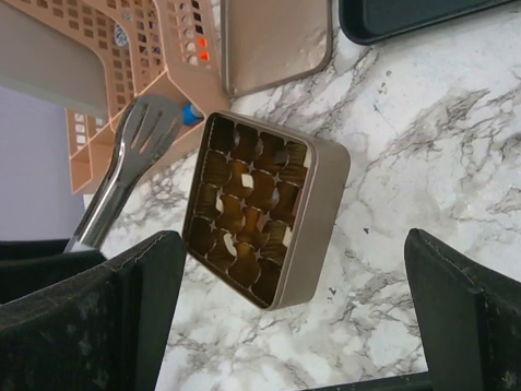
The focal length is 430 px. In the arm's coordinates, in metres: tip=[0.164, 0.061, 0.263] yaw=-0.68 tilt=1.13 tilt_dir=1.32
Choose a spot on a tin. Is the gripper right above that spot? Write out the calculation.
Tin: pixel (322, 204)
Spot straight below the gripper: (517, 231)
Offset right in the image ≈ -0.174 m
Offset up in the image ≈ 0.029 m
Image right, in the arm's axes = (cos(yaw), sin(yaw)) = (cos(-0.68), sin(-0.68)) = (0.778, -0.629)
Image up, in the arm's axes = (-sin(yaw), cos(yaw)) = (0.629, 0.778)
Move = offset right · image right + offset up · image up = -0.174 · (0.778, -0.629) + 0.029 · (0.629, 0.778) = (-0.117, 0.132) m
New position = tip + move = (0.164, 0.061) + (-0.117, 0.132) = (0.047, 0.193) m
Distance to move = √((-0.117)² + 0.132²) = 0.176 m
Lined up (within 0.02 m)? 0.176 ≥ 0.02, so no
